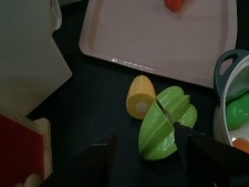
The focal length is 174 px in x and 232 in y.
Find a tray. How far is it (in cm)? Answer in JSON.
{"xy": [144, 26], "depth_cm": 26.1}
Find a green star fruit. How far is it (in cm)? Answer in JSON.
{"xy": [167, 131], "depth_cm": 18.1}
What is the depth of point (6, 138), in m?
0.151
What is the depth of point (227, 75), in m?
0.179
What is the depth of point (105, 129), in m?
0.222
